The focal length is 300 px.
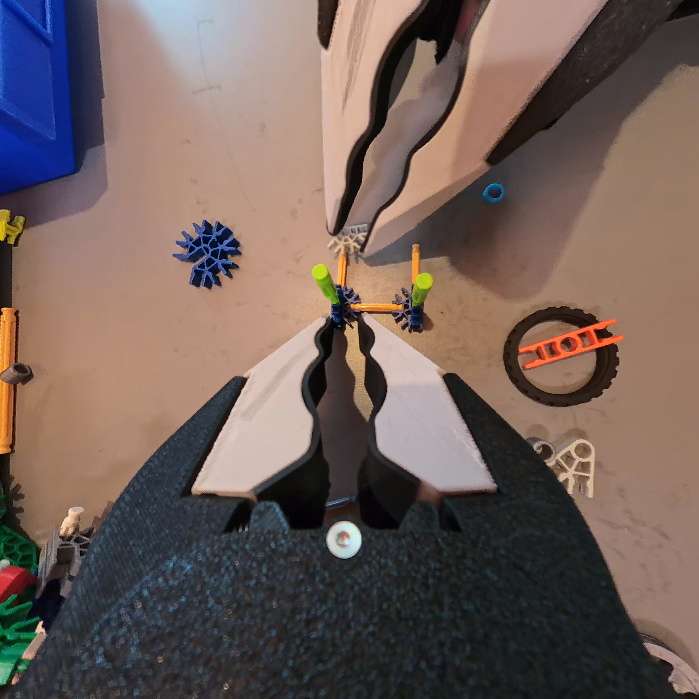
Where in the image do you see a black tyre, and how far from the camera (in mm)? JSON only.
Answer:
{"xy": [541, 392], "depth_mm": 130}

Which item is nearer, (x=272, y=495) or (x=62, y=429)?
(x=272, y=495)

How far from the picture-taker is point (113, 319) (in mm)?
175

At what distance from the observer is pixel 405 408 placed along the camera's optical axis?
0.271 ft

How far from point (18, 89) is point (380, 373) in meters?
0.225

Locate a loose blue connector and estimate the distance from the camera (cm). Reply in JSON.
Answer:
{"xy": [208, 254], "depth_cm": 16.5}

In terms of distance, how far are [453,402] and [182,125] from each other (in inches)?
8.81

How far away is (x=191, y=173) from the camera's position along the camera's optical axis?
178 millimetres

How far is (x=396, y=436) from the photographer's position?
2.93 inches

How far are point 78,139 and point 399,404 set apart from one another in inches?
10.47

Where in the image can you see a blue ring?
[493, 193]

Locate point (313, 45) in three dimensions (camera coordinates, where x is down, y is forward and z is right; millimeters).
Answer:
(-178, 175, -21)

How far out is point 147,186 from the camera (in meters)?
0.182

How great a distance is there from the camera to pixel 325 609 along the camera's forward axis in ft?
0.142

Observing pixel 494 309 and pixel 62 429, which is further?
pixel 62 429

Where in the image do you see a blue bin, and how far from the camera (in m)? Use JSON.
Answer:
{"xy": [31, 92], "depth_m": 0.153}

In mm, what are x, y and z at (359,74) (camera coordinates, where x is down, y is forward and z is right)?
(-90, 98, 3)

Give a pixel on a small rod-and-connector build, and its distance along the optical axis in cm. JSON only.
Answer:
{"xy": [380, 309], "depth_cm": 14.9}

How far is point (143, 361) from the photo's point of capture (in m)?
0.169

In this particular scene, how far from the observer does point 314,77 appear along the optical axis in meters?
0.173

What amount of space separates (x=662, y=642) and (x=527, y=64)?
0.703 feet

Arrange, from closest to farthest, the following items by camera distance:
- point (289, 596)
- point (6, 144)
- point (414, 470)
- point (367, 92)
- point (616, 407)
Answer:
point (289, 596) → point (414, 470) → point (367, 92) → point (616, 407) → point (6, 144)
